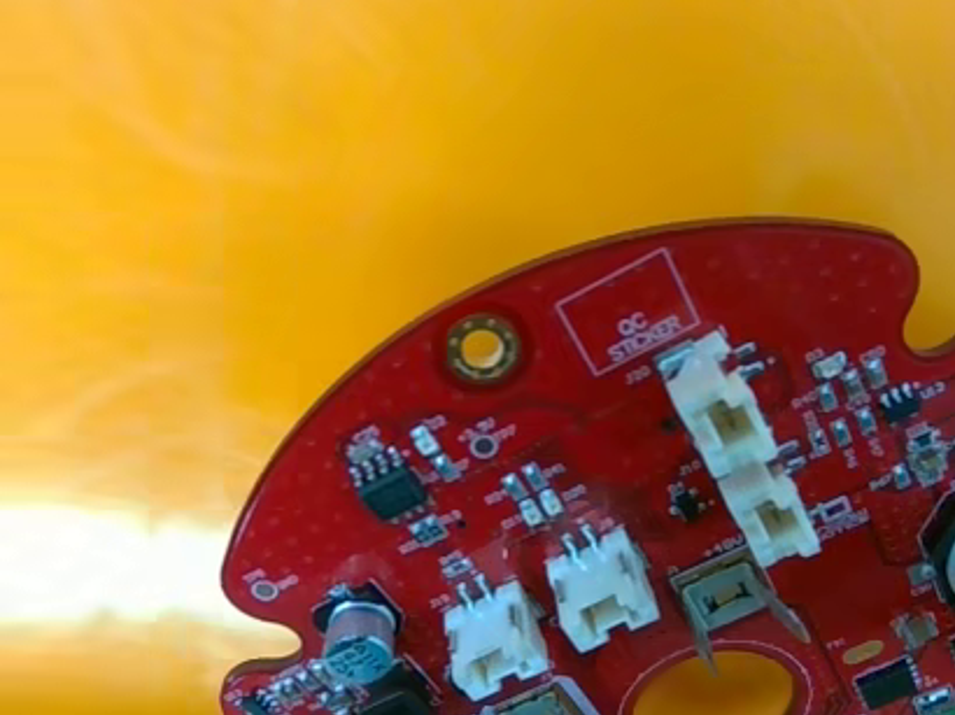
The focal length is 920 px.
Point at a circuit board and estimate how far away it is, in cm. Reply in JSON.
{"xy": [553, 429], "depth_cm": 9.0}
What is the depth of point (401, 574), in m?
0.097
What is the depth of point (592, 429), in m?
0.090
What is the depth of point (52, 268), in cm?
9.7
